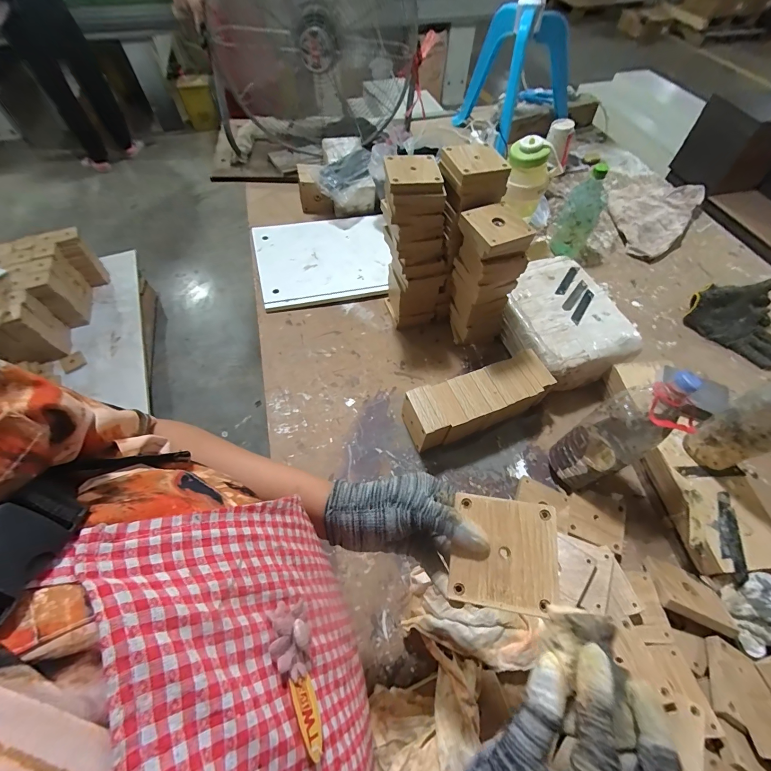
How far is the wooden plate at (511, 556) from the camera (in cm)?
28.0
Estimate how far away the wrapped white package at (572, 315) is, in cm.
69.8
